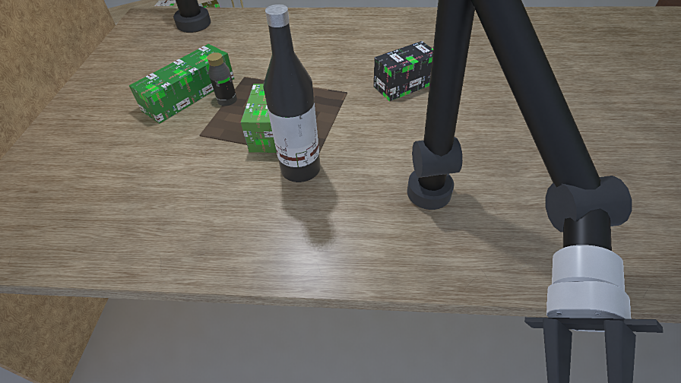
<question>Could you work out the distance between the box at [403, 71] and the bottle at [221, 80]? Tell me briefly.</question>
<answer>The distance from the box at [403, 71] to the bottle at [221, 80] is 38.2 centimetres.</answer>
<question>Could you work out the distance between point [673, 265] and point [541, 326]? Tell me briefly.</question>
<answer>The distance from point [673, 265] to point [541, 326] is 34.3 centimetres.</answer>
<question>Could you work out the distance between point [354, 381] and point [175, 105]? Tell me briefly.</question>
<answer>The distance from point [354, 381] to point [175, 105] is 84.3 centimetres.</answer>
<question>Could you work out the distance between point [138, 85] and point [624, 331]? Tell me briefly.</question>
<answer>The distance from point [138, 85] to point [624, 331] is 89.8 centimetres.</answer>
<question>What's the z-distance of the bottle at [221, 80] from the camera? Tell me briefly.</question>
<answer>Measured from the camera, the bottle at [221, 80] is 84.8 centimetres away.</answer>
